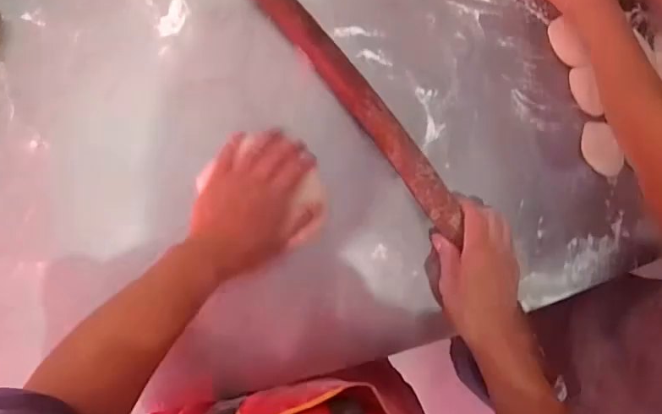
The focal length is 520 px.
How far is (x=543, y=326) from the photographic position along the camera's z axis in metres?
0.747

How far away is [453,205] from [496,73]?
0.558 feet

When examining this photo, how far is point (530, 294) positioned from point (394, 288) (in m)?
0.160

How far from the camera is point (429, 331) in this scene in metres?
0.607

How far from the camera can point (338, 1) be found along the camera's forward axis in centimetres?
52.9

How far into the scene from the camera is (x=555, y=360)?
66.2 centimetres

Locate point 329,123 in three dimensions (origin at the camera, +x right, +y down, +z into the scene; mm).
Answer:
(0, -85, 529)

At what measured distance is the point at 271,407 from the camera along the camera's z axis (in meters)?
0.453

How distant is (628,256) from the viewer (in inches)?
22.48

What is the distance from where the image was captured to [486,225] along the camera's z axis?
484 mm

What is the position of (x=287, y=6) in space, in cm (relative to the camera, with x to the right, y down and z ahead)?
(-3.6, -19.9, 48.6)

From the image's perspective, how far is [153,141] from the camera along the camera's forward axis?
496 millimetres

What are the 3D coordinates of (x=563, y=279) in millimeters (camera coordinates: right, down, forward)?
(273, 76, 554)

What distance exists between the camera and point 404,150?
49.7cm

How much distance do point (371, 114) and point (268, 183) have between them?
12.3cm
